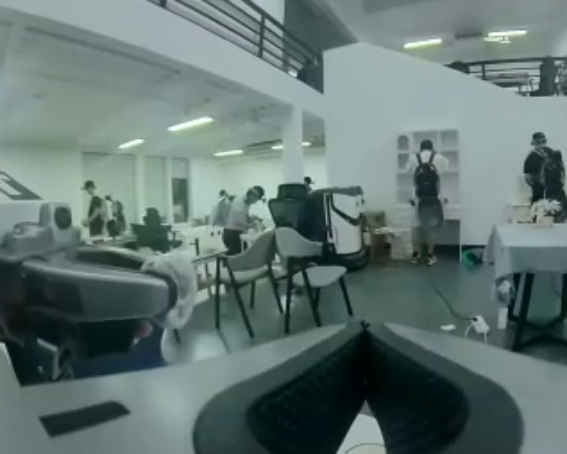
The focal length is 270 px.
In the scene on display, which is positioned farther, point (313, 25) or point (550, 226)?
point (313, 25)

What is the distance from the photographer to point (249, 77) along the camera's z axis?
11.520 ft

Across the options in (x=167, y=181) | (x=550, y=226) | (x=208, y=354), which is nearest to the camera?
(x=550, y=226)

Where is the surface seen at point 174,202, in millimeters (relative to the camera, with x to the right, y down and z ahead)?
(-3014, -604, 7585)

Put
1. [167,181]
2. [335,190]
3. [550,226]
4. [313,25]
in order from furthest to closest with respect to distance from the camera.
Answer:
[167,181] → [313,25] → [335,190] → [550,226]

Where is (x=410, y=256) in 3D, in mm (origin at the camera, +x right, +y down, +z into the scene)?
(1958, 515, 3951)

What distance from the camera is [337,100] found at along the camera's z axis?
15.373 ft

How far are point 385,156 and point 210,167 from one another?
17.124 ft

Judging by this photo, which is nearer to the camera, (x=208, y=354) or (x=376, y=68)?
(x=208, y=354)

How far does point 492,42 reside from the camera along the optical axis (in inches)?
233.42

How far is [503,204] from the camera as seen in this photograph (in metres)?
3.363

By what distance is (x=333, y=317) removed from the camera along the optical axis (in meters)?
2.625

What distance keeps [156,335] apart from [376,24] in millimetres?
9000

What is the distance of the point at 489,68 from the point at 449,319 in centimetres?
620.9

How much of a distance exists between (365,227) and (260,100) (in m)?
2.748

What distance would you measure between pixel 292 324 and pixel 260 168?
17.612 feet

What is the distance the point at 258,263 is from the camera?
8.034ft

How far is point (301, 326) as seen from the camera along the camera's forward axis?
2.544 metres

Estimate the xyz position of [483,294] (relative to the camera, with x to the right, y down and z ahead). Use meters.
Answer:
(2.056, 0.800, 2.353)

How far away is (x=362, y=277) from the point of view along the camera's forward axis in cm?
355.6

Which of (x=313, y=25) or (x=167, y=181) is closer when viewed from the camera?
(x=313, y=25)

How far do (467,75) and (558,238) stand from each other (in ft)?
12.192

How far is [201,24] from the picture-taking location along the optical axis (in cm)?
309.9
